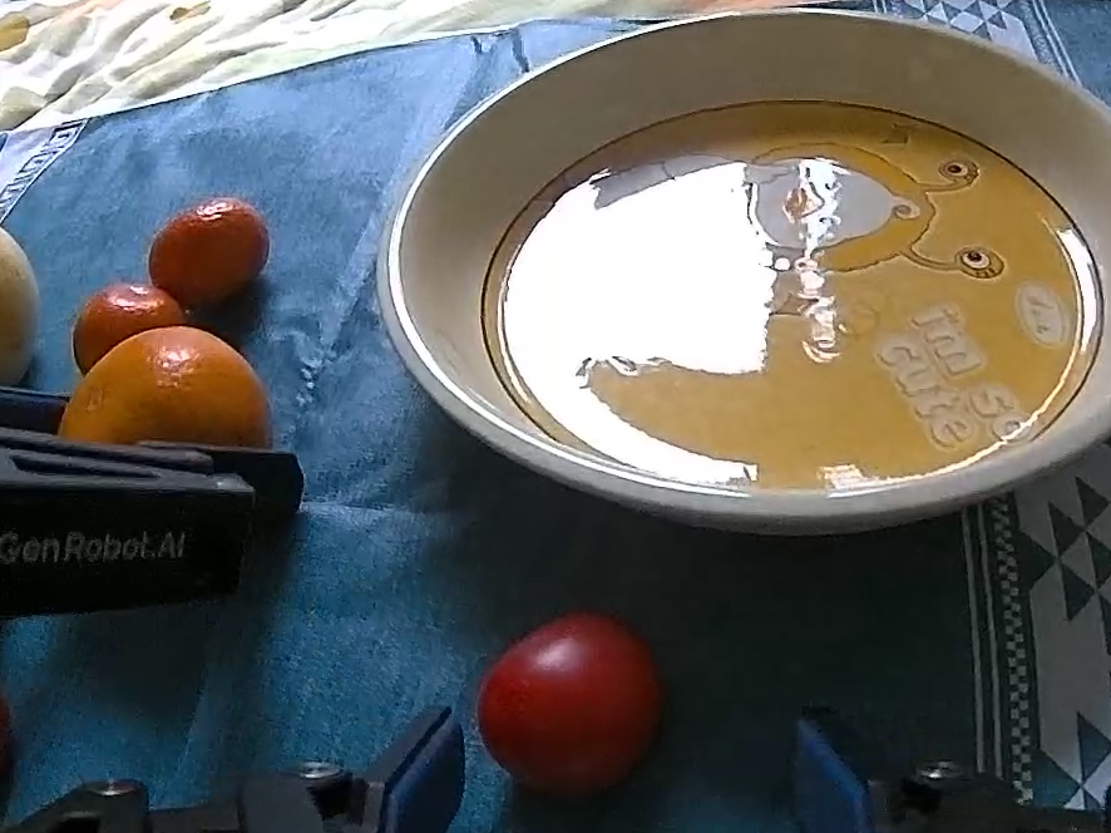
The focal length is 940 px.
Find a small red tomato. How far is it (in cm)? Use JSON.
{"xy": [568, 710], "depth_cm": 15.6}
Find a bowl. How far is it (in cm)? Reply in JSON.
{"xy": [944, 228], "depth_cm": 23.8}
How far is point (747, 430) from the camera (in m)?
0.207
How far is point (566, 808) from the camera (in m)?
0.167
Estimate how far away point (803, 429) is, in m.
0.205
